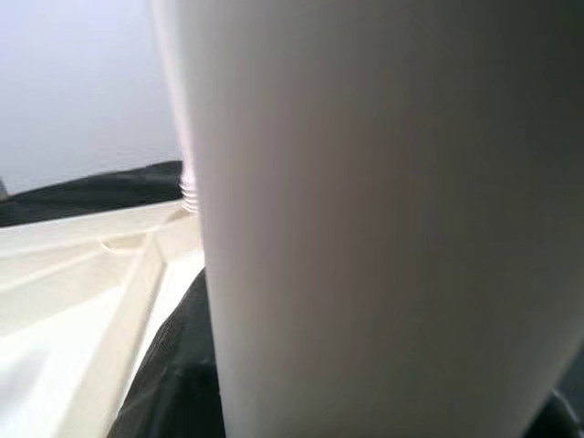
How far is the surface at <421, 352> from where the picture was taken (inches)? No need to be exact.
Approximately 2 inches.
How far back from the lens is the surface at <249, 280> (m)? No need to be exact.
Approximately 0.06 metres.
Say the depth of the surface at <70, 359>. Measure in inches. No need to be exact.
Approximately 9 inches.
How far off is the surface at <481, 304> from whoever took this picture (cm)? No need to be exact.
Approximately 5 centimetres.
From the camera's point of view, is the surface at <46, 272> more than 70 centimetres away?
No.
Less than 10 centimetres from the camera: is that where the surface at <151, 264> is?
No.
